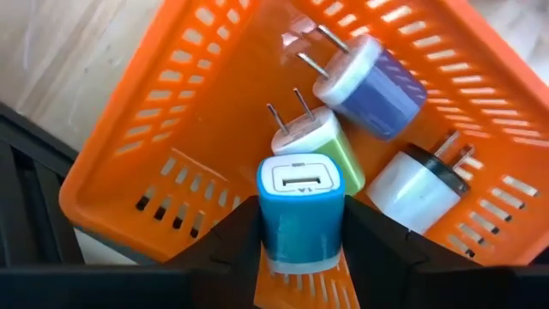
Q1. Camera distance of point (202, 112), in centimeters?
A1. approximately 12.8 centimeters

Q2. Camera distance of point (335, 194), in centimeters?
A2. approximately 7.9 centimeters

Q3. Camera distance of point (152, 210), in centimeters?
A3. approximately 9.5 centimeters

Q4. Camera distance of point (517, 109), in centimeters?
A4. approximately 9.1 centimeters

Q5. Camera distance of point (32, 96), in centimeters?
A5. approximately 12.1 centimeters

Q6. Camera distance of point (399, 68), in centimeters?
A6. approximately 9.8 centimeters

